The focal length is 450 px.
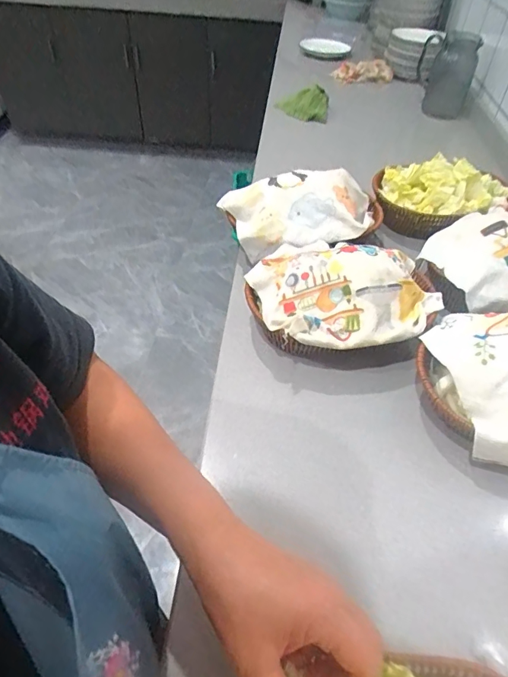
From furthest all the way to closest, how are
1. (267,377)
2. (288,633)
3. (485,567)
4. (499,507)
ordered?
(267,377) → (499,507) → (485,567) → (288,633)

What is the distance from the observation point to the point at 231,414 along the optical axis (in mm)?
502

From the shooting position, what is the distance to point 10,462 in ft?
0.63

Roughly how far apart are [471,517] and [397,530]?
2.90 inches

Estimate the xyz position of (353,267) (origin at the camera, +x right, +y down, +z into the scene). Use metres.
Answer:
(0.110, -0.079, 0.501)

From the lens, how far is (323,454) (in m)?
0.47

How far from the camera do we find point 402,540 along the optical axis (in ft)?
1.34

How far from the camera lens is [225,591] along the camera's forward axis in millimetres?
253

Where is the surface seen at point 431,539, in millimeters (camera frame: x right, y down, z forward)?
(162, 184, 412)

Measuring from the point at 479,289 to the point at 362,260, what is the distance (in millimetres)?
185

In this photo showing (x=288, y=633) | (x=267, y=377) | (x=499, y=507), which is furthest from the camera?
(x=267, y=377)

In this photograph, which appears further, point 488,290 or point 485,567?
point 488,290

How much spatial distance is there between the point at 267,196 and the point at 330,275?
0.636 ft

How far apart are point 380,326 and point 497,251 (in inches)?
8.95

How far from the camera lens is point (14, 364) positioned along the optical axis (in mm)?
206

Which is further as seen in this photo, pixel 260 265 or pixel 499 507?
pixel 260 265

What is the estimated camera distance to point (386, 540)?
1.340 feet

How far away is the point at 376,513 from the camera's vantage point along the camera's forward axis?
0.43 metres

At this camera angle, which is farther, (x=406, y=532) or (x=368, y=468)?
(x=368, y=468)

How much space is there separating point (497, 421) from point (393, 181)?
1.573 feet

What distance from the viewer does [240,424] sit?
49.4 cm

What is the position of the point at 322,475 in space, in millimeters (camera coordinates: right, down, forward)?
(69, 137, 453)

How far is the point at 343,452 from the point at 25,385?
1.127 feet
